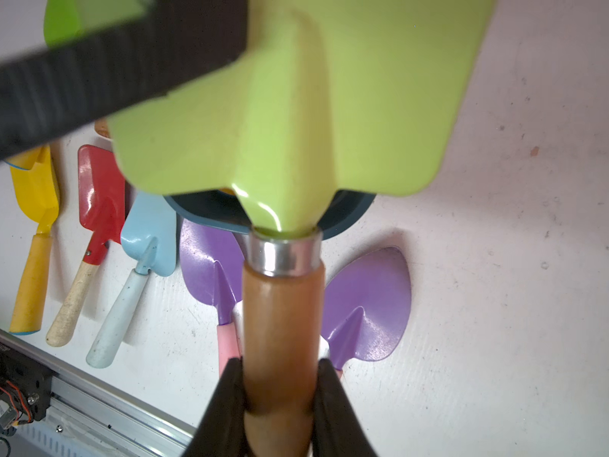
Q: Would the tool's pointing direction hit within 50mm of the purple shovel at 368,291?
[A] No
[B] Yes
A: A
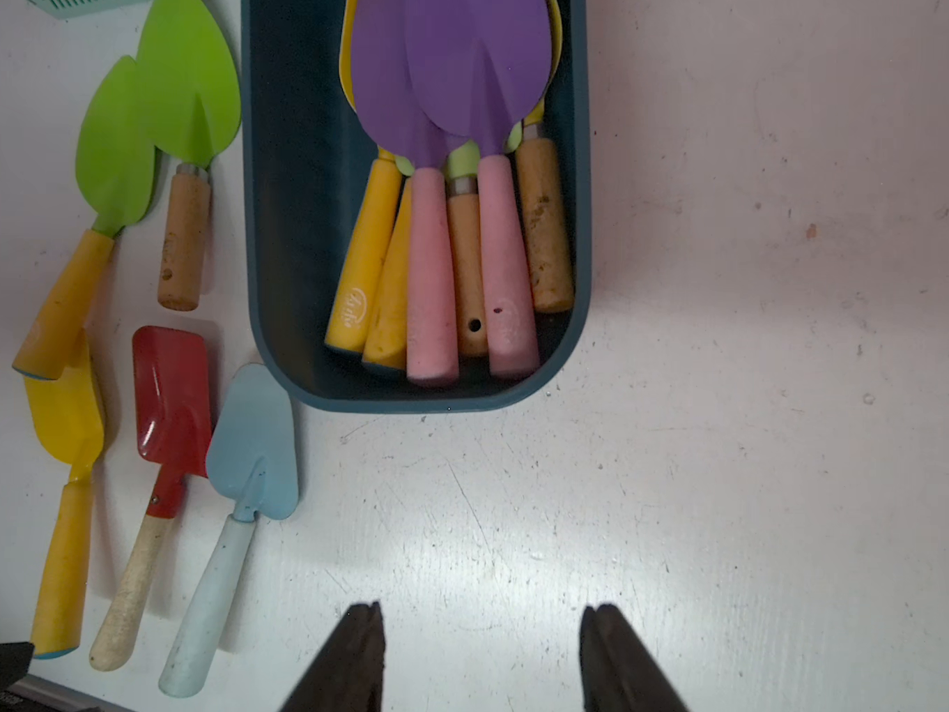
Q: Would the tool's pointing direction hit within 20mm of the pink handle at 511,336?
[A] No
[B] Yes
A: B
